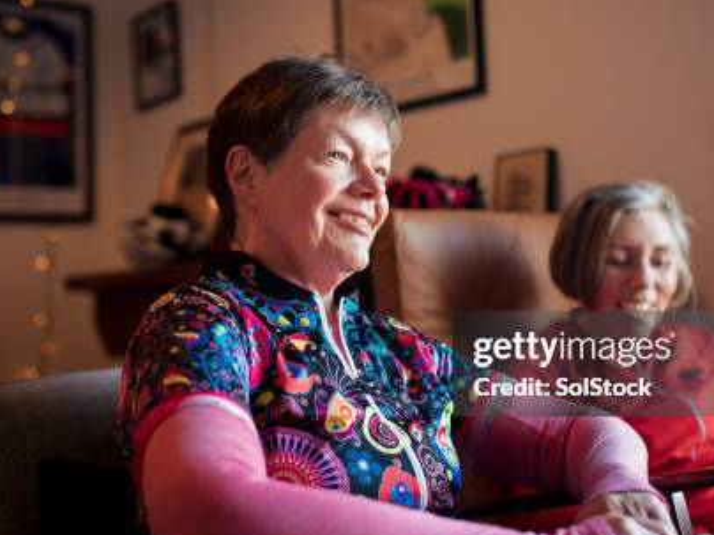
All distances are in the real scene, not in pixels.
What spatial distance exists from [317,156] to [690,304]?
111cm

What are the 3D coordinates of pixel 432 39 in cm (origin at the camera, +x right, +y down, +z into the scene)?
(22, -65, 285)

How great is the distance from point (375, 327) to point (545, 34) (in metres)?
1.49

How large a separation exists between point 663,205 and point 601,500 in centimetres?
92

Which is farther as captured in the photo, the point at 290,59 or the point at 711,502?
the point at 711,502

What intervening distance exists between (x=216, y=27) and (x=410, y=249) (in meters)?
2.19

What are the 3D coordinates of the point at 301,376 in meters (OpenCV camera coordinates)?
(-0.06, 0.12, 1.11)

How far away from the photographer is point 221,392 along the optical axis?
955mm

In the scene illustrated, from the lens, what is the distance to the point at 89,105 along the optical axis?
4.30 meters

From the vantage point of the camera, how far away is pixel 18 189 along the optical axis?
13.5 feet

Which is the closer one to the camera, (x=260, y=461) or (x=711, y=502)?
(x=260, y=461)

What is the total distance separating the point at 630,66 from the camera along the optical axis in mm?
2346

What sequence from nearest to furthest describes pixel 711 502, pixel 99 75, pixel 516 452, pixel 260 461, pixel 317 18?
pixel 260 461, pixel 516 452, pixel 711 502, pixel 317 18, pixel 99 75

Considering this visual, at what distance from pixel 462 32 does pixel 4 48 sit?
7.25 ft

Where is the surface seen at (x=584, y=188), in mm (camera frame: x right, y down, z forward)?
(559, -196, 2454)

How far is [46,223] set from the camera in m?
4.20

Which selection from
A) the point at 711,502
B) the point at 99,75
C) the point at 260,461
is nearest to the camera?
the point at 260,461

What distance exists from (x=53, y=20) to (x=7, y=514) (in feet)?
11.0

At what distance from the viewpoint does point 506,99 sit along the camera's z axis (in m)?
2.67

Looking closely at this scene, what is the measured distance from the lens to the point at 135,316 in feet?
10.9

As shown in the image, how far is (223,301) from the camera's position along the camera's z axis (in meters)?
1.11

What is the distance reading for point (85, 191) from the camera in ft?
14.1
